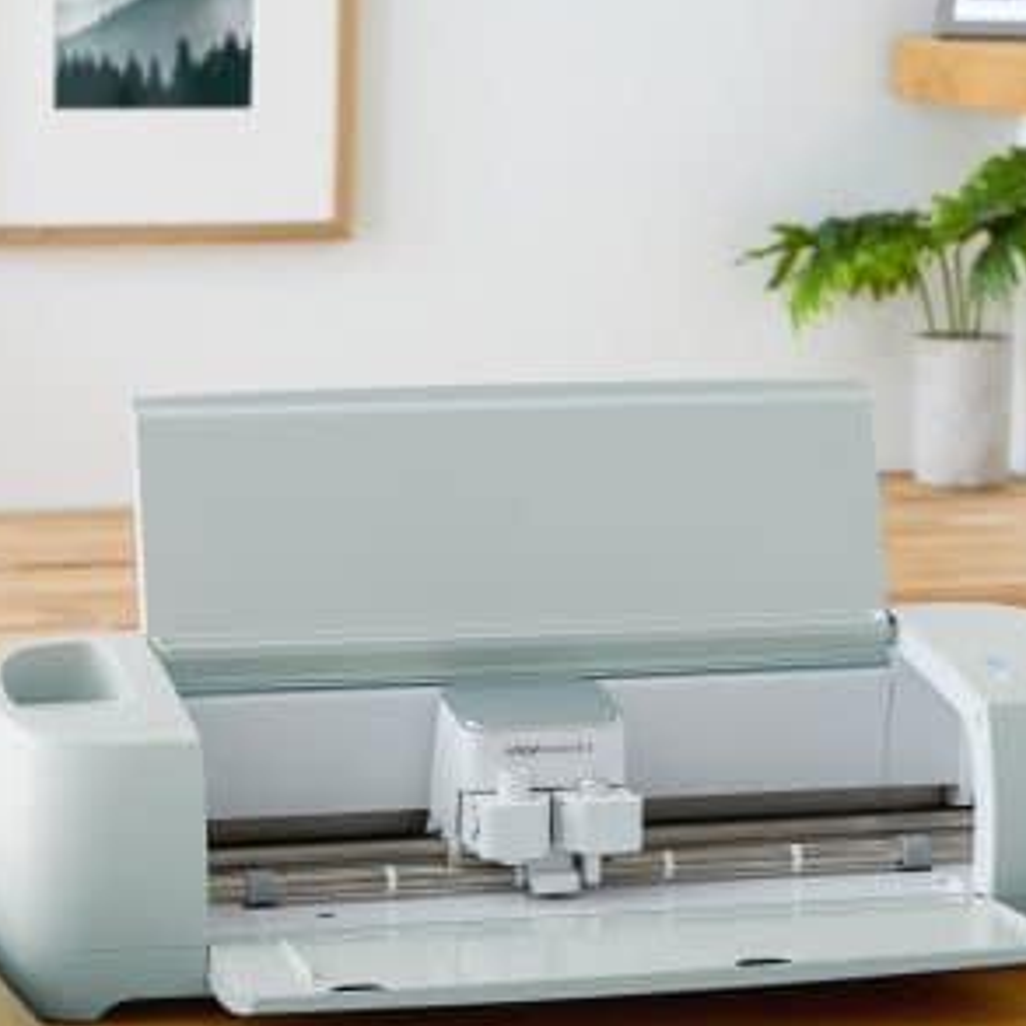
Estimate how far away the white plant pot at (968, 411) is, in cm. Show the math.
Edge pixels: (959, 335), (959, 489)
True span ≈ 18.3 cm
Span in the image = 489 - 335 = 154 px
Focal length ≈ 3450 px
Depth = focal length * true span / span in the image = 3450 * 18.3 / 154 = 410.0 cm
